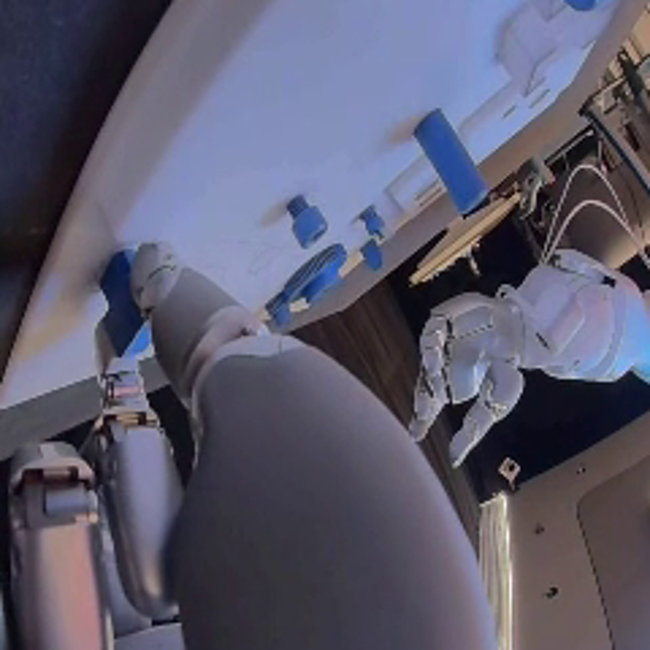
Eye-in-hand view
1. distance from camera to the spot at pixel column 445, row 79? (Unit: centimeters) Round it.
~14 centimeters
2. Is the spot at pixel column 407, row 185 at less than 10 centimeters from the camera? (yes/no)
No
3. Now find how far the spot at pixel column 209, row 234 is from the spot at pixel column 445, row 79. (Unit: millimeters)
~107 millimeters
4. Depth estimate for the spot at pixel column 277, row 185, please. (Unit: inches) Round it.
~5 inches
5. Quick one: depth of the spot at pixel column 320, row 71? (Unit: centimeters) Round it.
~9 centimeters
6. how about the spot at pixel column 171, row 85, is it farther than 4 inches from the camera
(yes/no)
No
